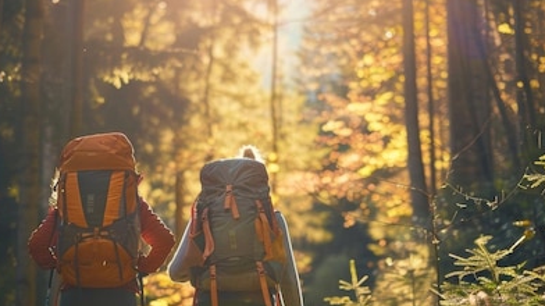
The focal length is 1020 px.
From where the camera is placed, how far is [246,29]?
24.3 m

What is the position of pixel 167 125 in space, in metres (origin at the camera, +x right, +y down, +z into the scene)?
(-2.37, -0.61, 22.98)

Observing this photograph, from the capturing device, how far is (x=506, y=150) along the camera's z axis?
18935 mm

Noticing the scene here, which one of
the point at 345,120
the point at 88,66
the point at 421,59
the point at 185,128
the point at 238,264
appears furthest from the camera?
the point at 345,120

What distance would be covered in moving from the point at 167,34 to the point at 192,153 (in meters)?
2.79

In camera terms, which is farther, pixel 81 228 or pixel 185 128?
pixel 185 128

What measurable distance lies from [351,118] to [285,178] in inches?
144

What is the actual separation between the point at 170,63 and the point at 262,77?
6551 mm

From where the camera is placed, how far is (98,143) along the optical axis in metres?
6.39

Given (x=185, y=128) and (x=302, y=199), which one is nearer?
(x=185, y=128)

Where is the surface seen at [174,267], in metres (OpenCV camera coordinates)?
(-0.63, 0.73, 6.47)

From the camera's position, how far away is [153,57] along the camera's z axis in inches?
780

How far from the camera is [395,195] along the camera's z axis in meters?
26.6

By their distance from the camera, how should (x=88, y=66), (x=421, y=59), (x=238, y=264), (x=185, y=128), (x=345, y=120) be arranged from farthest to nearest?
(x=345, y=120) > (x=421, y=59) > (x=185, y=128) > (x=88, y=66) > (x=238, y=264)

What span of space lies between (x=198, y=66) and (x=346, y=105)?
7.12m

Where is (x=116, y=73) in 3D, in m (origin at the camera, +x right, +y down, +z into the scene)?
(-2.85, -1.45, 18.56)

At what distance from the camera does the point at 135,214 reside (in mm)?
6473

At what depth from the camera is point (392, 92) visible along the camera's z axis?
26210 millimetres

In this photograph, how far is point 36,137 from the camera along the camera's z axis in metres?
13.1

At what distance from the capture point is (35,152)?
13.1 meters

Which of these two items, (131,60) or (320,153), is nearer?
(131,60)

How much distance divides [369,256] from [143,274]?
110ft

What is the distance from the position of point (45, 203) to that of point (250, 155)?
1235 centimetres
